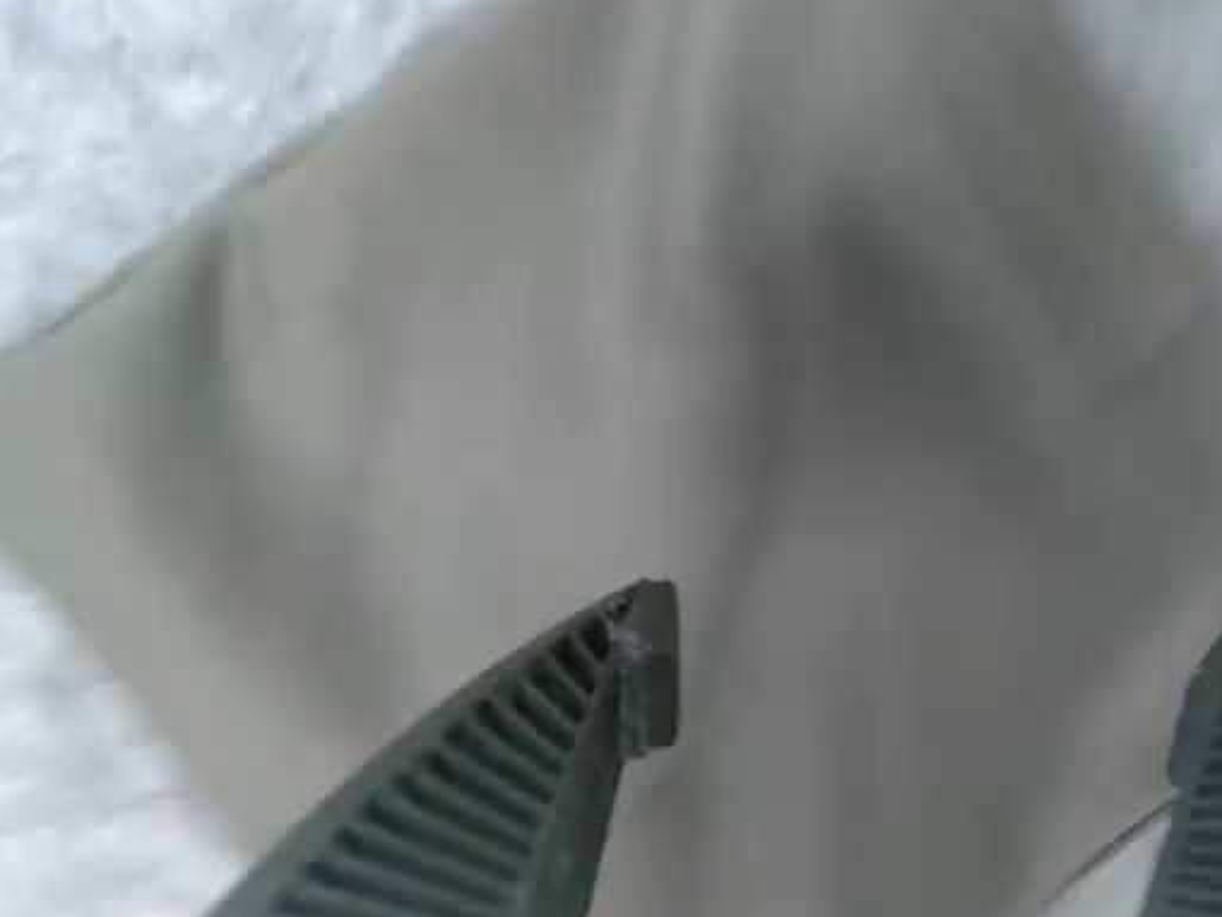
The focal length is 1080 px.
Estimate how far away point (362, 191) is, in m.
0.17
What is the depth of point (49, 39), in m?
0.16
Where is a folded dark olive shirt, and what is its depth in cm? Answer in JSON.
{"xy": [754, 270], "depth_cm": 16.9}
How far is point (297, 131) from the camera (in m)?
0.16
